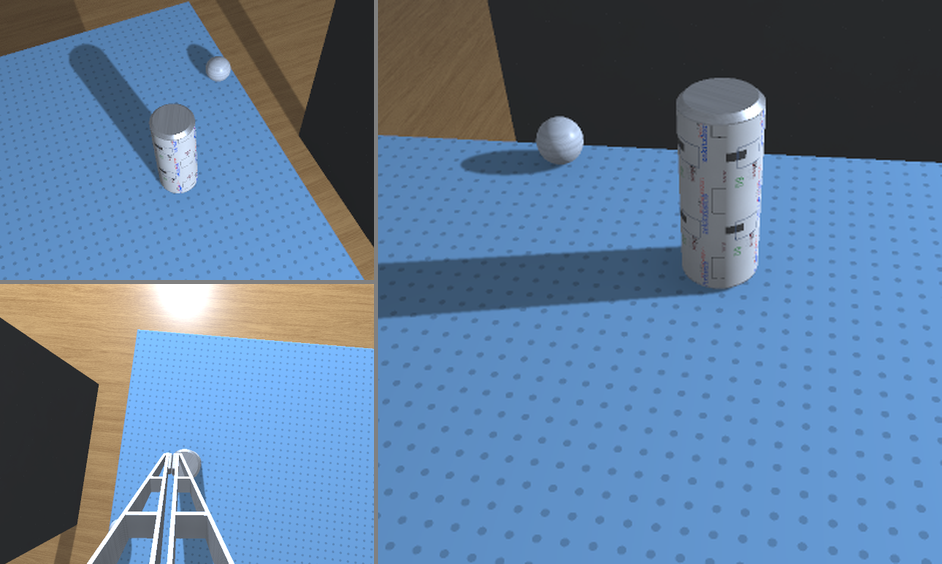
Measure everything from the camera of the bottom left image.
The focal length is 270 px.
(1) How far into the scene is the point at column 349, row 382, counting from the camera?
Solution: 57.4 cm
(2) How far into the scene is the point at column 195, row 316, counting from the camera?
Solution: 129.9 cm
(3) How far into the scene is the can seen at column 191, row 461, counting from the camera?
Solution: 44.3 cm
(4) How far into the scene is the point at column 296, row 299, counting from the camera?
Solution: 127.7 cm
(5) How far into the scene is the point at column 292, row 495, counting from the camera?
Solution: 55.4 cm
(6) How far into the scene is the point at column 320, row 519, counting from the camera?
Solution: 54.5 cm
